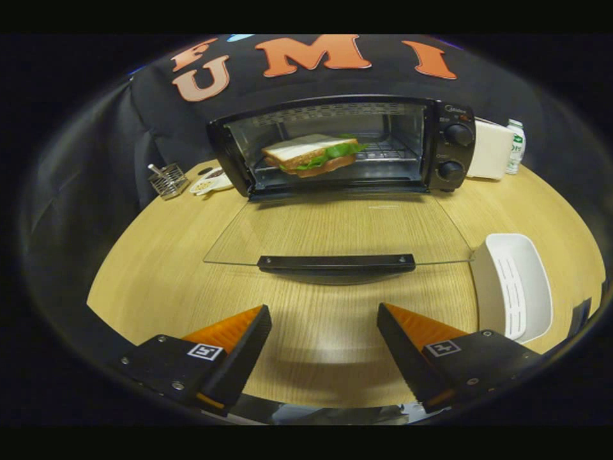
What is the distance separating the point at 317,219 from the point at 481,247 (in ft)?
0.703

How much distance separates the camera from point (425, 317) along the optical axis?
0.105m

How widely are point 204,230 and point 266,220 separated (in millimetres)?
124

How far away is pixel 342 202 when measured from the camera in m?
0.312

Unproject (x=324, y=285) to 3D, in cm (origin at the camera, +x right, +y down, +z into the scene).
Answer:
(1.8, 6.6, 21.0)

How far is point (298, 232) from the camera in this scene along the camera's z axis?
0.920 feet

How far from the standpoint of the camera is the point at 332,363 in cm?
14.6

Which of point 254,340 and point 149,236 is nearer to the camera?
point 254,340

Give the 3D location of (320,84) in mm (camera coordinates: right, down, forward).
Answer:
(29, -505, 484)

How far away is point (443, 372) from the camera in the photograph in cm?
4.7

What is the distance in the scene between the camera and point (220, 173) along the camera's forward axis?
21.01 inches

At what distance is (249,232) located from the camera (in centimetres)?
30.4

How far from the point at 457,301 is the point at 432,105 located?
0.253 m

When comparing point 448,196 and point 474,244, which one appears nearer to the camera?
point 474,244

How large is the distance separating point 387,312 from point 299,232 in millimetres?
178

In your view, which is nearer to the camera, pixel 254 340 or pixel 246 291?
pixel 254 340

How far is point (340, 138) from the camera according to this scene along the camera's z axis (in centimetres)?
27.5
